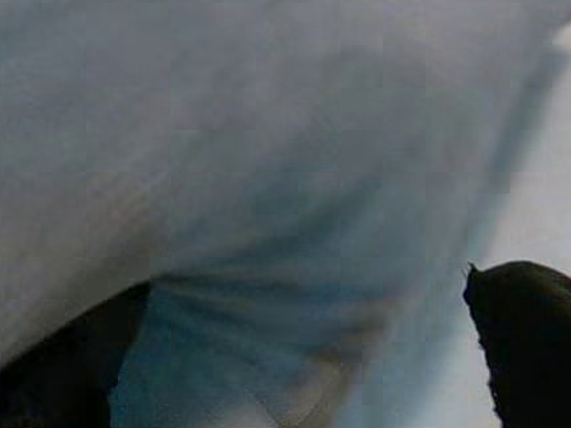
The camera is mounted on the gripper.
Query: The point at (166,231): less than 15 cm from camera? (yes/no)
Result: Yes.
Query: The point at (249,406): less than 31 cm from camera? (yes/no)
Result: Yes.
Query: The point at (519,280): less than 19 cm from camera? (yes/no)
Result: Yes.
Query: The point at (80,335): less than 13 cm from camera? (yes/no)
Result: Yes.
Query: The point at (72,276): less than 13 cm from camera? (yes/no)
Result: Yes.
Query: The point at (497,342): less than 4 cm from camera? (yes/no)
Result: No.
